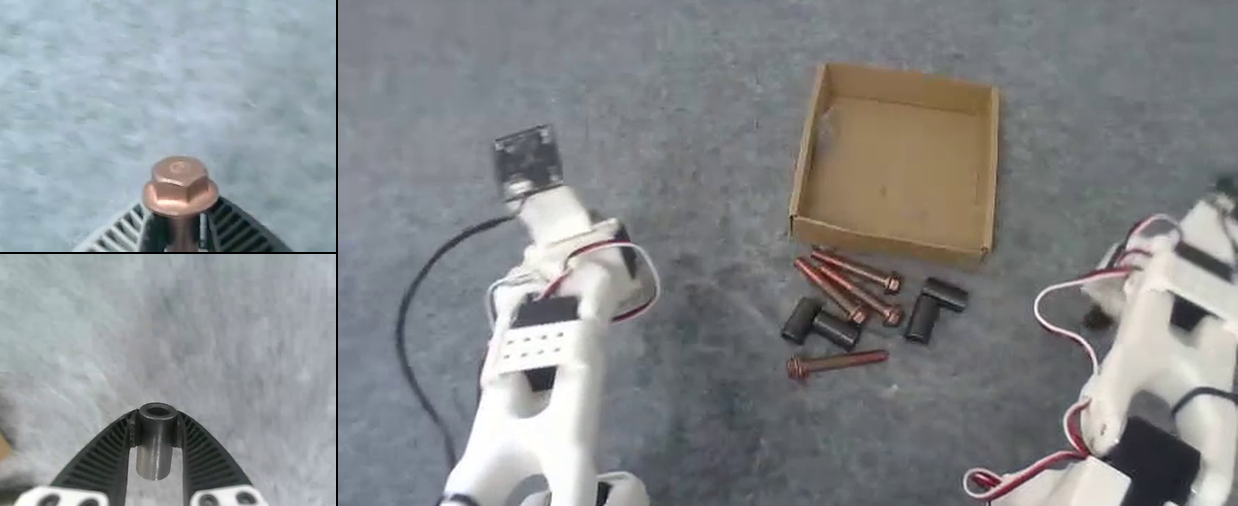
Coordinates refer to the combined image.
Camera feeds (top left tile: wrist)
How far does point [174, 53] lie from the point of view of this shot? Answer: 197 millimeters
Which lies at the greater depth: point [234, 229] or point [138, 121]? Answer: point [138, 121]
Where along the depth axis is point [133, 109], counting from the camera? Answer: 186 millimeters
Point [13, 105] — depth? Answer: 183 millimeters
Determine the distance from point [133, 109] to point [160, 206]. Answer: 82 millimeters
